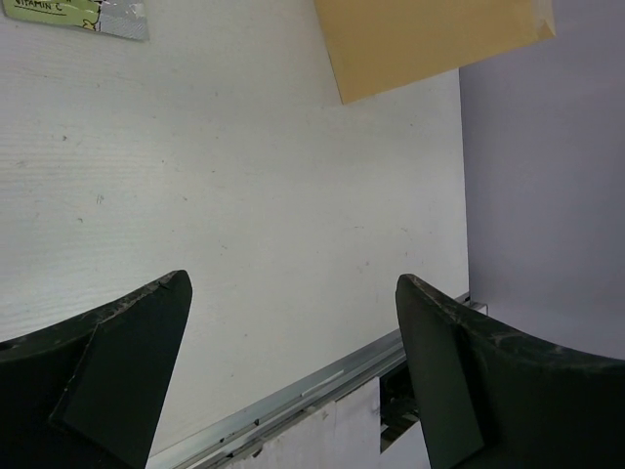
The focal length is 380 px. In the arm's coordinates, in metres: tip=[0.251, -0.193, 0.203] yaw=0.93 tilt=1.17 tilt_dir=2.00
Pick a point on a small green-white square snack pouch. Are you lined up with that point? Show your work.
Small green-white square snack pouch: pixel (122, 19)
Going straight down, the gripper lands at: (107, 271)
Gap right in the image ≈ 0.001 m
Gap up in the image ≈ 0.185 m
Image right, in the arm's axes = (cos(yaw), sin(yaw)) = (cos(0.93), sin(0.93)) = (0.598, 0.802)
Image up, in the arm's axes = (-sin(yaw), cos(yaw)) = (-0.802, 0.598)
Move = gap right * image right + gap up * image up = 0.001 * (0.598, 0.802) + 0.185 * (-0.802, 0.598) = (-0.148, 0.111) m
Target = tip + move = (0.251, -0.193) + (-0.148, 0.111) = (0.103, -0.082) m
Distance to move = sqrt((-0.148)^2 + 0.111^2) = 0.185 m
Lined up (within 0.02 m)? 0.185 >= 0.02, so no
